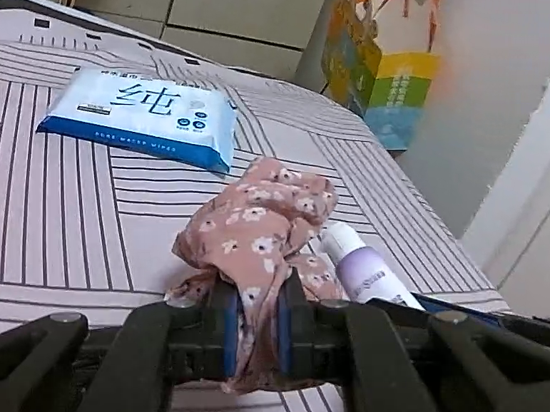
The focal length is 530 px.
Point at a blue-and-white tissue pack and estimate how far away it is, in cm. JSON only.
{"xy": [118, 108], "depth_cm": 33.7}
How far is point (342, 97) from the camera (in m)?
0.920
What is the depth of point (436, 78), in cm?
82.9
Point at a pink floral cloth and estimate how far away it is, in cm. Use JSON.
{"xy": [248, 234], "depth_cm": 13.9}
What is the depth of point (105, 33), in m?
0.528
